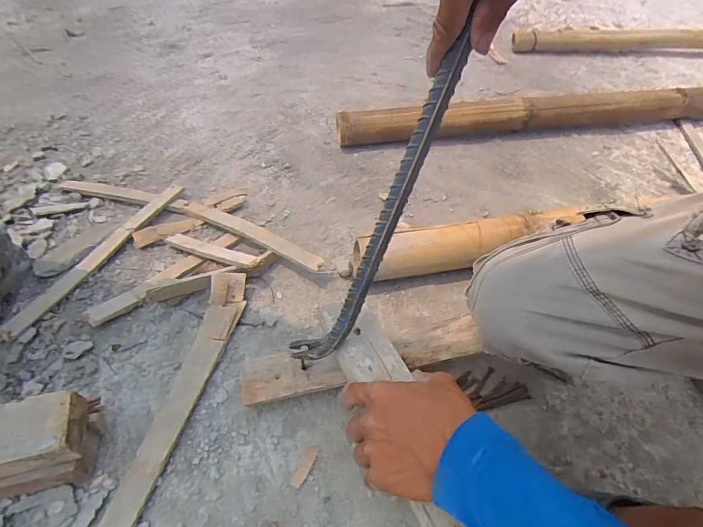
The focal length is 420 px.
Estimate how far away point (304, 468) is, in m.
0.437
